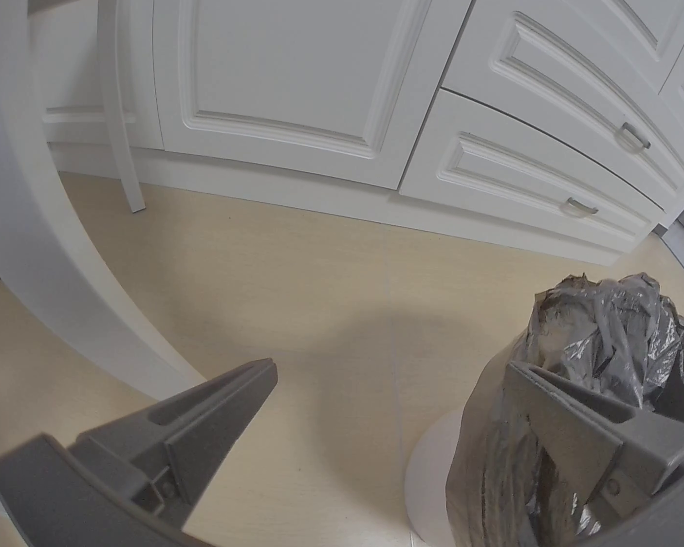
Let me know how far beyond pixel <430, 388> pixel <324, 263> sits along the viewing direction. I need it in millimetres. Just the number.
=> 99
